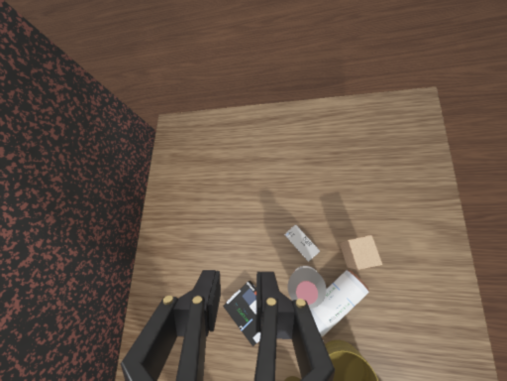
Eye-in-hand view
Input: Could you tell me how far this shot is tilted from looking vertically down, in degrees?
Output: 20°
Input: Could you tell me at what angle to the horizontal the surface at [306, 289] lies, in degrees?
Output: 1°
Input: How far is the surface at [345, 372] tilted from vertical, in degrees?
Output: 90°
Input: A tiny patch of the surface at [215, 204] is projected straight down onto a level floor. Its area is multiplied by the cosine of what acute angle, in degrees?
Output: 0°
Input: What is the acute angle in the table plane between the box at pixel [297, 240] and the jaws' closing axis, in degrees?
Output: 49°
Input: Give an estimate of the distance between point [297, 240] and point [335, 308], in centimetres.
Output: 14.1 cm
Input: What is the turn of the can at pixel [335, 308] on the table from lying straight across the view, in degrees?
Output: 41°
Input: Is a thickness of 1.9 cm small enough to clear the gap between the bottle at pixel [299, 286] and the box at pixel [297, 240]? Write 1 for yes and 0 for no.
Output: 0
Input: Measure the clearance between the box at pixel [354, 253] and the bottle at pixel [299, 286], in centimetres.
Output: 6.0 cm
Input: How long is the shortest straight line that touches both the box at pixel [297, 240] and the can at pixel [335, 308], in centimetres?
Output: 6.0 cm
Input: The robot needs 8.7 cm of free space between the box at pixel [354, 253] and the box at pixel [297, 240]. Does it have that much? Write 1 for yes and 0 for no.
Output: 0
